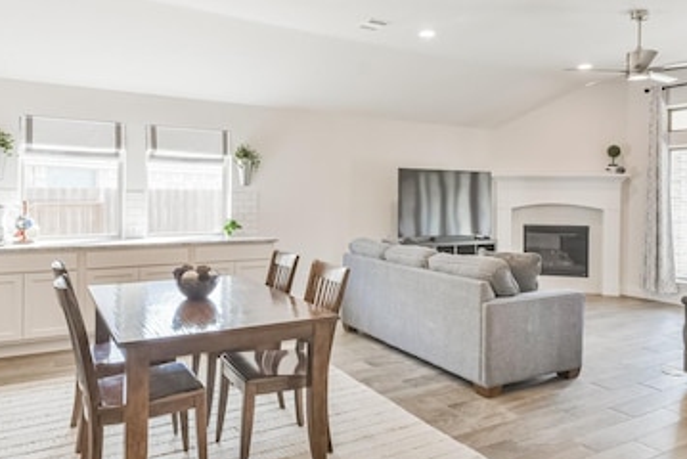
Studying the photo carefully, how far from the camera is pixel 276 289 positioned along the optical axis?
11.5 ft

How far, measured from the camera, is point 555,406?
356 centimetres

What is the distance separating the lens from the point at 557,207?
7773 mm

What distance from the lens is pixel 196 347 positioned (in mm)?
2402

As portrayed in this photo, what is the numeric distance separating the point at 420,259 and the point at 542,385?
51.2 inches

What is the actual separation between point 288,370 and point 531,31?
12.9 ft

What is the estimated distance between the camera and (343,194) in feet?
23.6

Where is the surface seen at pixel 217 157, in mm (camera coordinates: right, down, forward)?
(-1450, -849, 6331)

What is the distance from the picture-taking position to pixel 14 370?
4379 millimetres

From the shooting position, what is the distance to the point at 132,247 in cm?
511

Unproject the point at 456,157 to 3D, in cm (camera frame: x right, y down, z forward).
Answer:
(174, -111, 814)

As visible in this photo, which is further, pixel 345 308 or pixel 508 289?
pixel 345 308

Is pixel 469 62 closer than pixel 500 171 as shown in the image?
Yes

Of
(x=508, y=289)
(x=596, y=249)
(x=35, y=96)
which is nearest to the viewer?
(x=508, y=289)

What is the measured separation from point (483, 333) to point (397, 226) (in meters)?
3.95

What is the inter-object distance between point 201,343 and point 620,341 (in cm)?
423

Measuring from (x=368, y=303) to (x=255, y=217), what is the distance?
2.13 metres

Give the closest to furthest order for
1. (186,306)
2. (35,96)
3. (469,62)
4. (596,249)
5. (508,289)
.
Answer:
1. (186,306)
2. (508,289)
3. (35,96)
4. (469,62)
5. (596,249)

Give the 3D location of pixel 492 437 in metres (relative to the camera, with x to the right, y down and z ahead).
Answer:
(0.86, 1.17, 3.14)

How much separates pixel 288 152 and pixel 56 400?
12.7 ft

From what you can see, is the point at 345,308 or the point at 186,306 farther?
the point at 345,308

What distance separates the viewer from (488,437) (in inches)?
123

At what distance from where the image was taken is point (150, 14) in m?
4.63
